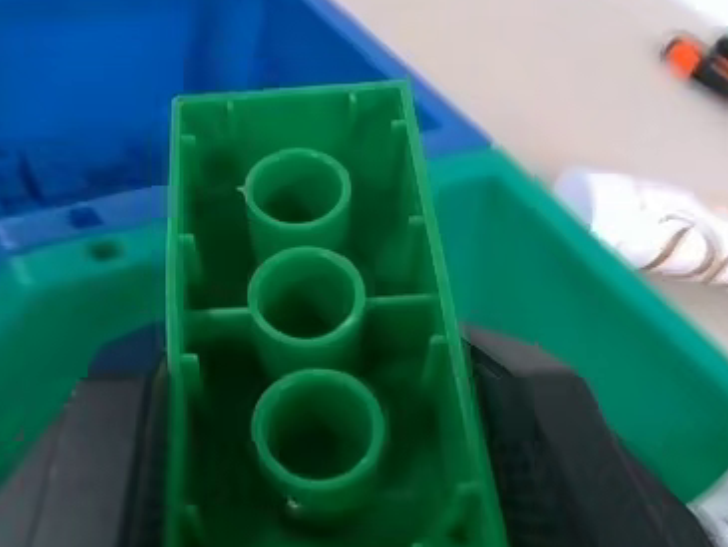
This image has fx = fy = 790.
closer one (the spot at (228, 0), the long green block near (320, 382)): the long green block near (320, 382)
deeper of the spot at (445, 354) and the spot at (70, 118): the spot at (70, 118)
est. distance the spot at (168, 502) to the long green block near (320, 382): 1.8 cm
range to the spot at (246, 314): 7.9 cm
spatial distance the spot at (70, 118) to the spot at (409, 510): 23.2 cm
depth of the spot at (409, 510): 7.9 cm
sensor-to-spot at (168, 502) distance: 6.8 cm
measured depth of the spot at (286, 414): 7.9 cm
